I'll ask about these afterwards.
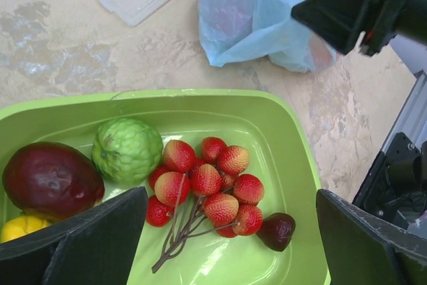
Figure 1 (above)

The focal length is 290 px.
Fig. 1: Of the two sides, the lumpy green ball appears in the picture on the left.
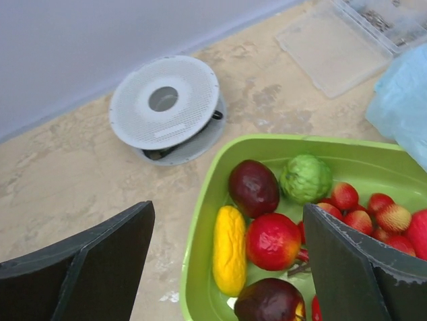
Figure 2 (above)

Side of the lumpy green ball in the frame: right.
